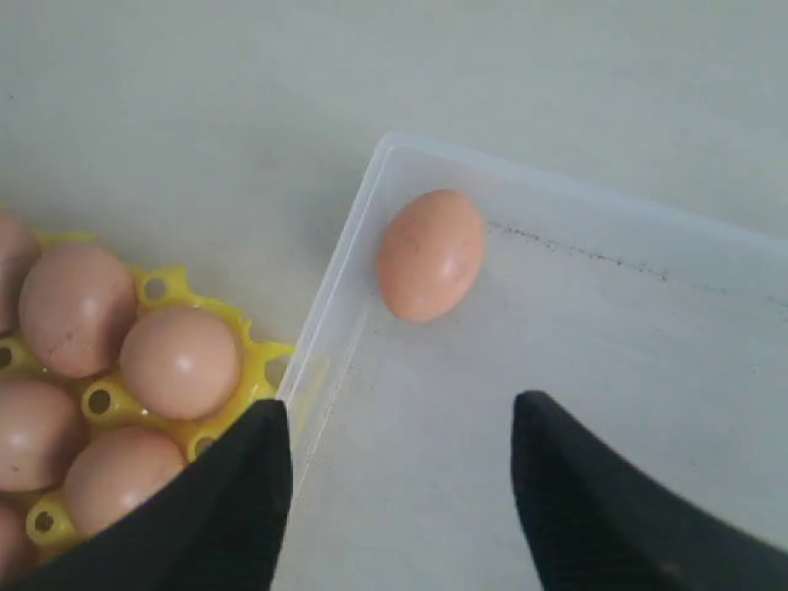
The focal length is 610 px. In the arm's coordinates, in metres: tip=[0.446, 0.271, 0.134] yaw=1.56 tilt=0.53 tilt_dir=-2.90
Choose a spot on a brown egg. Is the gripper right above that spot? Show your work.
Brown egg: pixel (431, 253)
Where the gripper would land: (437, 401)
Offset right in the image: about 0.000 m
Offset up in the image: about 0.060 m
Image right, in the arm's axes = (cos(yaw), sin(yaw)) = (cos(1.56), sin(1.56)) = (0.011, 1.000)
Image up, in the arm's axes = (-sin(yaw), cos(yaw)) = (-1.000, 0.011)
Move = offset right * image right + offset up * image up = 0.000 * (0.011, 1.000) + 0.060 * (-1.000, 0.011) = (-0.060, 0.001) m
Goal = tip + move = (0.446, 0.271) + (-0.060, 0.001) = (0.386, 0.272) m
Distance to move = sqrt((-0.060)^2 + 0.001^2) = 0.060 m
Lined up (within 0.02 m)? 0.060 >= 0.02, so no
